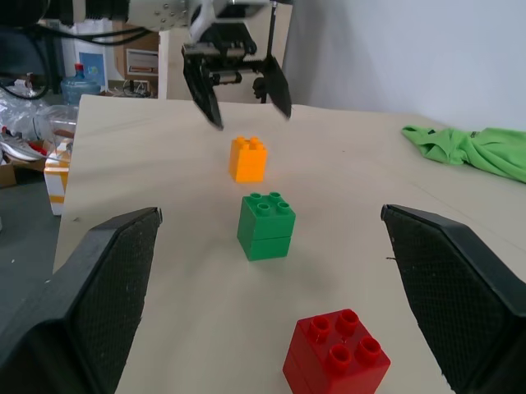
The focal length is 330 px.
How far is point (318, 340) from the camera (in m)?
0.14
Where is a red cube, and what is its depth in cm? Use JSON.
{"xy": [334, 357], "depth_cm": 12.9}
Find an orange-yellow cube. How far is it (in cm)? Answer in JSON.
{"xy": [247, 152], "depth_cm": 33.7}
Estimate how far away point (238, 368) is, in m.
0.16
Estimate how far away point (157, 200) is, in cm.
29.8
